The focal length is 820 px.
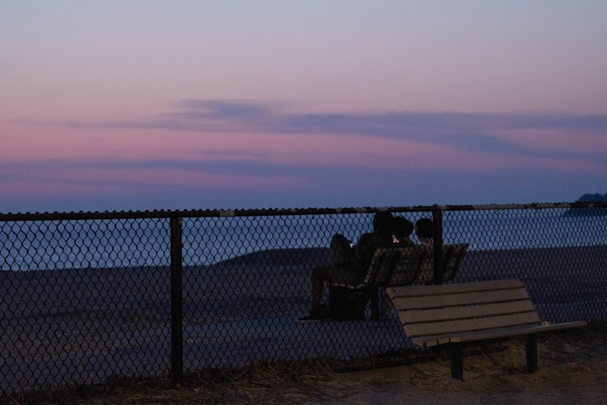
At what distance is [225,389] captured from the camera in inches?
257

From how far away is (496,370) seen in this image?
751 centimetres

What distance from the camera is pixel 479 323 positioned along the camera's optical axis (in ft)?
23.8

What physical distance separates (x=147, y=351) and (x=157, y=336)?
963 mm

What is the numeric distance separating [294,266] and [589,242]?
466 inches

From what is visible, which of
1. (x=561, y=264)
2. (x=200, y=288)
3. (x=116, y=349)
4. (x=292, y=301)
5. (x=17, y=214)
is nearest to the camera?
(x=17, y=214)

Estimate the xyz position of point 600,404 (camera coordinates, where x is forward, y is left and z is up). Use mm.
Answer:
(6340, -2305, -1564)

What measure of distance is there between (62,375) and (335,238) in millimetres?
4090

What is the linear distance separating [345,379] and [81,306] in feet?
22.4

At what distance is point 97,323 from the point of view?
10727 millimetres

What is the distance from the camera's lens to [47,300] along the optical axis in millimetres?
13711

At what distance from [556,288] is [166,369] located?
1001 cm

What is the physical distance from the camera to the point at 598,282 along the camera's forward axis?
16.2 m

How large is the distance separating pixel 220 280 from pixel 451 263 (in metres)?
9.48

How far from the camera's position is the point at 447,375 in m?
7.22

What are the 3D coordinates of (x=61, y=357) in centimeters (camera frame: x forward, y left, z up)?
(817, 242, -155)

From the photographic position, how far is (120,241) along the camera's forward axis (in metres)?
45.3

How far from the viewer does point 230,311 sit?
39.6 feet

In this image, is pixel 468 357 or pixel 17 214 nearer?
pixel 17 214

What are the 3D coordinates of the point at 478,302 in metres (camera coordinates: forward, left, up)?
(7.33, -1.57, -0.90)

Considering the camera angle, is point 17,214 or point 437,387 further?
point 437,387

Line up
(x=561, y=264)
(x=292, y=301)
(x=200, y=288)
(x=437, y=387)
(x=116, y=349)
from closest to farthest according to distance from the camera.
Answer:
(x=437, y=387)
(x=116, y=349)
(x=292, y=301)
(x=200, y=288)
(x=561, y=264)

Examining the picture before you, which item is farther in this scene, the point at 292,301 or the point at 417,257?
the point at 292,301
